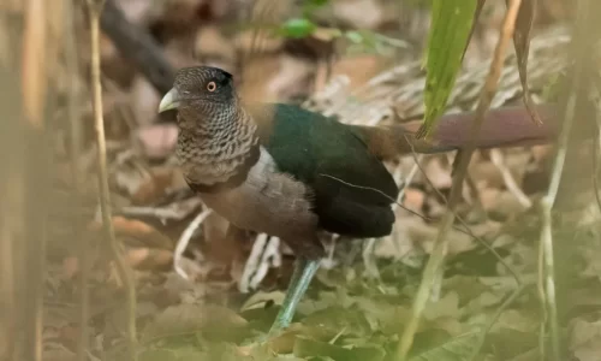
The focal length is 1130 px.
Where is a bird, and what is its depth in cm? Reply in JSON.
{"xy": [284, 170], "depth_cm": 107.1}
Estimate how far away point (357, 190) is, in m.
1.100
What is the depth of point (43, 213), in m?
0.727
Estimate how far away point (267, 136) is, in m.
1.089
